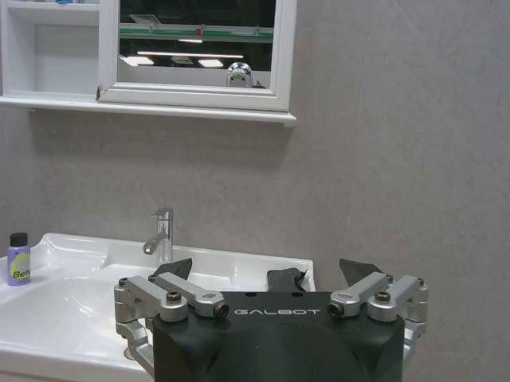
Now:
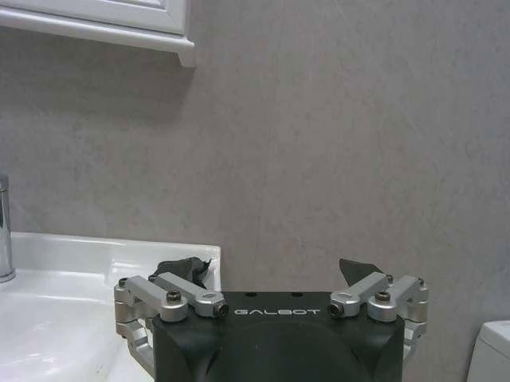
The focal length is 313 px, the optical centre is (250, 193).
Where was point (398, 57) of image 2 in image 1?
[463, 105]
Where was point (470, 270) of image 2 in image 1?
out of view
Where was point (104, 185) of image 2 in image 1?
[229, 213]
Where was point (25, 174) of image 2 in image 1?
[178, 206]
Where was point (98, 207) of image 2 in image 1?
[224, 229]
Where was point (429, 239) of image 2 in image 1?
[503, 261]
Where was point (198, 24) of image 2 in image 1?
[295, 95]
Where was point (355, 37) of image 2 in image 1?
[423, 92]
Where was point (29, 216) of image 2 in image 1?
[180, 235]
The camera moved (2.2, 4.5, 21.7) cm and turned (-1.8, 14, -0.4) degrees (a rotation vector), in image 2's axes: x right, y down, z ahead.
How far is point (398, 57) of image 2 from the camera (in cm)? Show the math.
In image 1: (463, 105)
Lens distortion: small
With the camera's turn undone = (463, 105) rotated by (1.8, -14, 0.4) degrees = (367, 107)
Disparity in y = 107 − 57 = 50 px
Pixels from centre = 107 − 193 = -86 px
Depth = (focal length × move down − pixels from centre × move ahead) / disparity = (313 × 4.5 − (-86) × 21.7) / 50 = (1408.5 − (-1866.2)) / 50 = 3274.7 / 50 = 65.5 cm
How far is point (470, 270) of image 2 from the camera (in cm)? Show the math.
In image 1: out of view, so can't triangulate
Depth ≈ 75.1 cm
